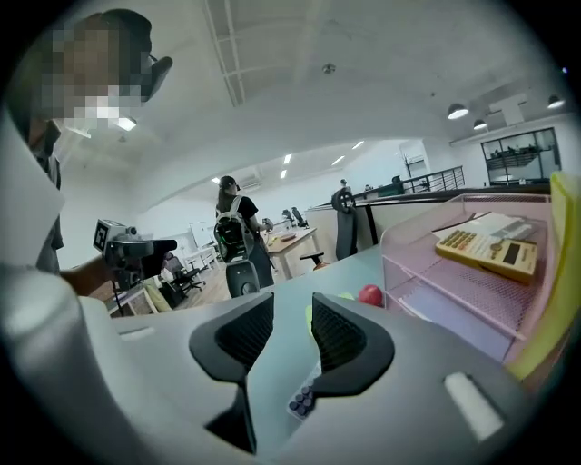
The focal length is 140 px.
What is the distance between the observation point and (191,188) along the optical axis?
7.506ft

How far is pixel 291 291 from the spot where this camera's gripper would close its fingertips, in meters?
0.56

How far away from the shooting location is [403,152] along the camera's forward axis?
148.87 inches

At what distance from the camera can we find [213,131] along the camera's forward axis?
6.660ft

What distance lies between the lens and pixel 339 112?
7.188ft

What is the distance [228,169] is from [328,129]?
2.02 metres

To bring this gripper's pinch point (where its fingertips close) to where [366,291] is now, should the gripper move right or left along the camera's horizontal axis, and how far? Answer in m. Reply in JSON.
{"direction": "right", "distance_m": 0.238}

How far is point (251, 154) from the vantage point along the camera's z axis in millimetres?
2211

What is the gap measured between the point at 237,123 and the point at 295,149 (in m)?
1.20

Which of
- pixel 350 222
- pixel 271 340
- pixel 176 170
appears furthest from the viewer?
pixel 176 170

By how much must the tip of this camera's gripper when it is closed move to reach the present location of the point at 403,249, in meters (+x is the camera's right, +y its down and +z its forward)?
(0.209, -0.015, 0.100)

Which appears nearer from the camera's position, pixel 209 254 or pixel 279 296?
pixel 279 296

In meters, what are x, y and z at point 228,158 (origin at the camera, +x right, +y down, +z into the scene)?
(-1.133, -1.244, 2.168)

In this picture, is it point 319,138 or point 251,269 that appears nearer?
point 251,269

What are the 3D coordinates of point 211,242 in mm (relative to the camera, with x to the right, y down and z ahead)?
(-3264, 572, 5128)

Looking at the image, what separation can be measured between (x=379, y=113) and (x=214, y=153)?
3.62 m

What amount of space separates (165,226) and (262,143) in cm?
362.1

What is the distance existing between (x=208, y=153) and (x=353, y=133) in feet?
9.39

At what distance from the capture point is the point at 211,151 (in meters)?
2.10

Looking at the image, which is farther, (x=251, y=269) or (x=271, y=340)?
(x=251, y=269)

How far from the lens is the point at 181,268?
2.88 meters

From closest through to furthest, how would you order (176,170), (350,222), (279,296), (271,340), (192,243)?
(271,340)
(279,296)
(350,222)
(176,170)
(192,243)

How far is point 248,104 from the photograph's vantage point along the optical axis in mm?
1994

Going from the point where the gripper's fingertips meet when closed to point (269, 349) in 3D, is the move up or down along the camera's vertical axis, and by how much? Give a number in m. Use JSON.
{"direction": "down", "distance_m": 0.305}

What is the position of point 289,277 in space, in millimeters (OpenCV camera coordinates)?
(-28, 524, 1402)

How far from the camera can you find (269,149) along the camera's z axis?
7.323 ft

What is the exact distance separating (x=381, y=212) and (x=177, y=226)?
510.0cm
